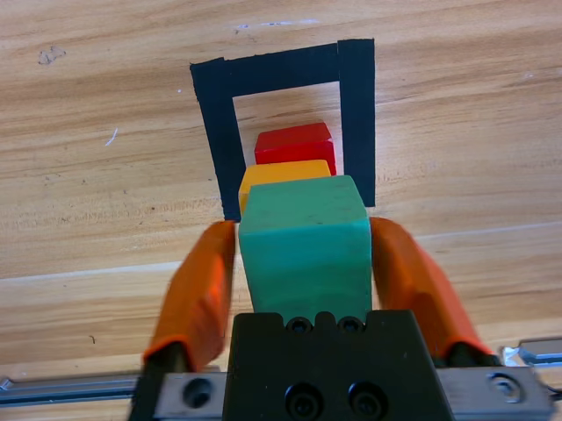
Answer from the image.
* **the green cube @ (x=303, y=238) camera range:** 105 millimeters
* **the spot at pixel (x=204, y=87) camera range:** 198 millimeters
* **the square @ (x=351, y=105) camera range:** 202 millimeters
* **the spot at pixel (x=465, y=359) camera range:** 78 millimeters
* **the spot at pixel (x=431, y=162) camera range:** 218 millimeters
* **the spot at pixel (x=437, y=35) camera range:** 184 millimeters
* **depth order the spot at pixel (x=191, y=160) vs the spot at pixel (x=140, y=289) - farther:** the spot at pixel (x=140, y=289)
